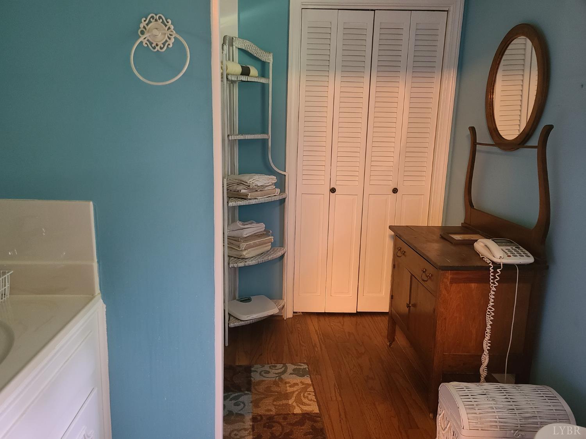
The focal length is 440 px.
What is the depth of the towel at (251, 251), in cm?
284.6
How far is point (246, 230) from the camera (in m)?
2.778
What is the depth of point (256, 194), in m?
2.781
